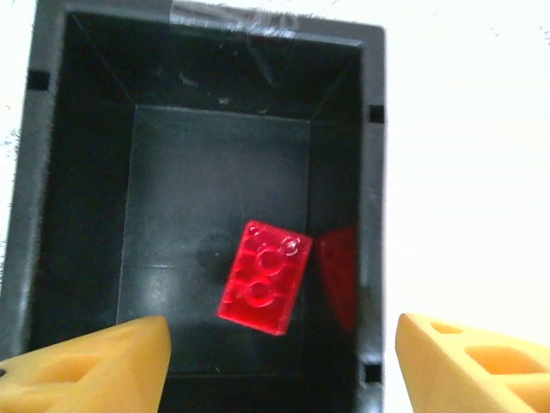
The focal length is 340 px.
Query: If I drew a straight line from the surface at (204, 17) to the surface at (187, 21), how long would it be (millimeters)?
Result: Looks like 6 millimeters.
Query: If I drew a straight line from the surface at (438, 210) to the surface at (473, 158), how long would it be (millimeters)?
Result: Looks like 42 millimeters.
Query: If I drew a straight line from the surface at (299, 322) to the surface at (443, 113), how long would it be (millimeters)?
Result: Looks like 155 millimeters.
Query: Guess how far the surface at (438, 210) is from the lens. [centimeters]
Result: 20.2 centimeters or so.
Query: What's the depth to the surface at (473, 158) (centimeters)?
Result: Roughly 20.9 centimeters from the viewpoint.
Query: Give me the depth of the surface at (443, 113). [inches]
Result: Close to 8.3 inches.
